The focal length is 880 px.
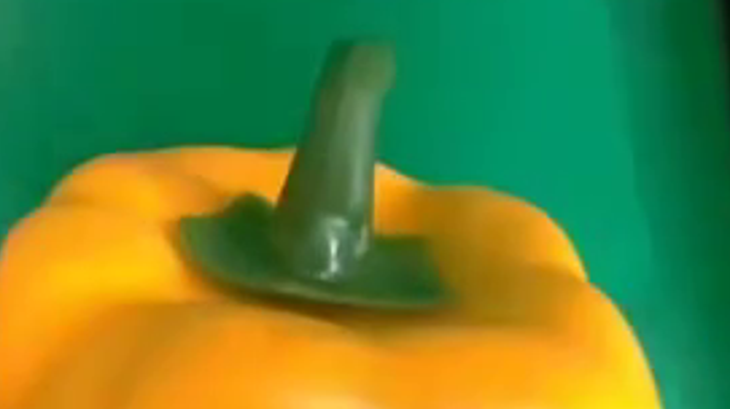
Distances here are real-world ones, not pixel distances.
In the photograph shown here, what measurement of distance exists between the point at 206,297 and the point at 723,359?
14.8 centimetres

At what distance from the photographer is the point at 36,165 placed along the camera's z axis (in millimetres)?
144

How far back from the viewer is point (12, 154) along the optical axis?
14.3 centimetres

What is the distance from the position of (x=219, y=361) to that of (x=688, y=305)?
142 millimetres

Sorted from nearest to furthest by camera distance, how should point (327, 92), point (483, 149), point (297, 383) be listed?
point (297, 383)
point (327, 92)
point (483, 149)

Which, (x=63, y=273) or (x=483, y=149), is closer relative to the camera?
(x=63, y=273)

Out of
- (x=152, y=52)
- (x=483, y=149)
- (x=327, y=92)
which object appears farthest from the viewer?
(x=483, y=149)

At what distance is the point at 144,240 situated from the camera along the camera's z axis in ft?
0.27

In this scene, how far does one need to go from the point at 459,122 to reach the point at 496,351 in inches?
3.63

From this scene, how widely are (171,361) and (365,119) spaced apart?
0.107 feet

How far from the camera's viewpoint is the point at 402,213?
3.84 inches

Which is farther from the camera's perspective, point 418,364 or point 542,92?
point 542,92

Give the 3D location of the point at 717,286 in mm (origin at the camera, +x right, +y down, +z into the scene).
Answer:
(71, 17, 188)

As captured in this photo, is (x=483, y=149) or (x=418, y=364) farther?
(x=483, y=149)

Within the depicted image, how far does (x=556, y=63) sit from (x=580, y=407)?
0.10 m

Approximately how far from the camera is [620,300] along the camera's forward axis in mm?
183

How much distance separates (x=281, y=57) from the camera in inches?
5.96

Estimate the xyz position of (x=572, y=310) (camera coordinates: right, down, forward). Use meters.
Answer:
(0.019, 0.010, 0.083)

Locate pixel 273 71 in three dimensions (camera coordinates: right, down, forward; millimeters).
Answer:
(-16, -22, 152)

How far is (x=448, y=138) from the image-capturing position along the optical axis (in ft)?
0.54

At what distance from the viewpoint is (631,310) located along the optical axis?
0.604 feet

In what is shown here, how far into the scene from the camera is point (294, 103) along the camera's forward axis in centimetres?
15.4

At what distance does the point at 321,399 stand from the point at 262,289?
0.049ft
